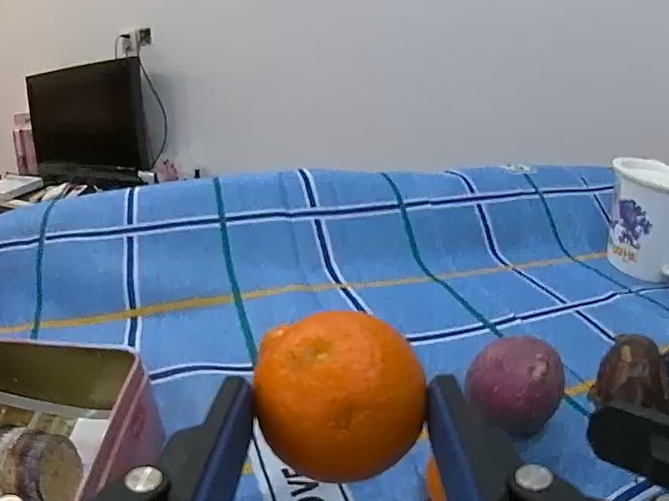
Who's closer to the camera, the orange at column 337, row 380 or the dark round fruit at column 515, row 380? the orange
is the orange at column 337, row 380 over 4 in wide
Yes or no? no
